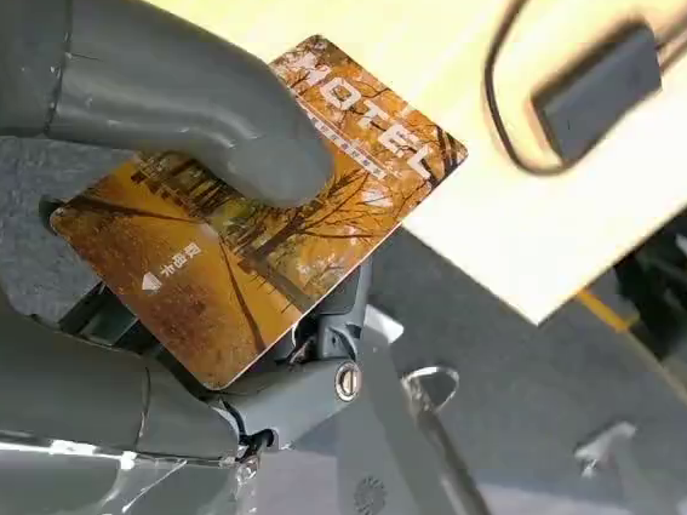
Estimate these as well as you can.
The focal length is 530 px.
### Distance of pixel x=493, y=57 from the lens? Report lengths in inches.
approximately 11.5 inches

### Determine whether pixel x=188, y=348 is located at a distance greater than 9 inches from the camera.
nope

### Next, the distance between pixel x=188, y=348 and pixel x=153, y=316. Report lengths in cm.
approximately 1.0 centimetres

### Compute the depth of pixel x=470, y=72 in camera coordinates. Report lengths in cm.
approximately 29.5 centimetres

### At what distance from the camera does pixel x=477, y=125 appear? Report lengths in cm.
approximately 32.1 centimetres

